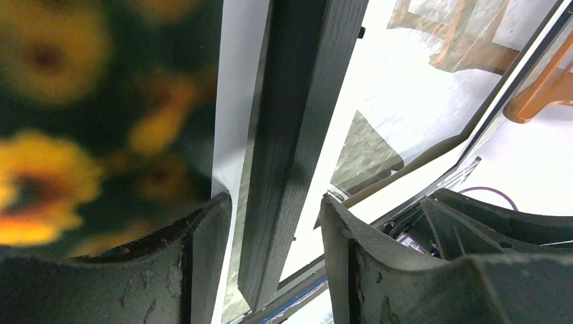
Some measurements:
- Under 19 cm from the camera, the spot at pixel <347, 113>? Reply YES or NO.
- YES
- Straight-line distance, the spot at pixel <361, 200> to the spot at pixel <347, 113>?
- Roughly 16 cm.
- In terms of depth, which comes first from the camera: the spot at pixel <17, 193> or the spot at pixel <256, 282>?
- Closer: the spot at pixel <17, 193>
